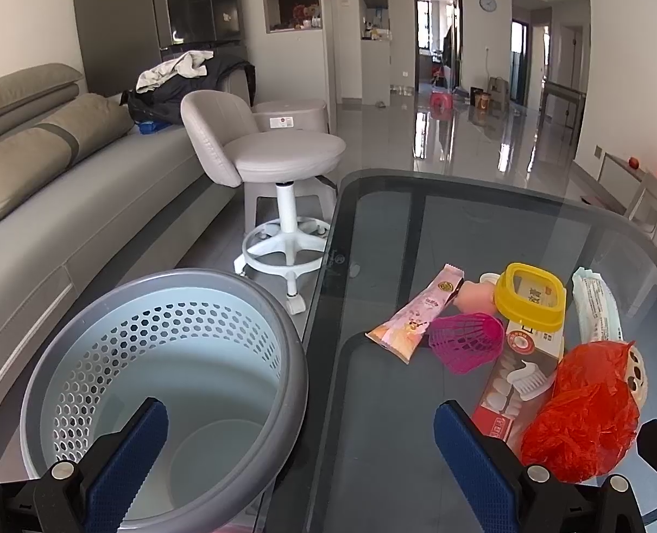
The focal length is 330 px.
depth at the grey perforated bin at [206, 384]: 0.374 m
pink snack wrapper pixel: [414, 320]
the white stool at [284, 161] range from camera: 0.702 m
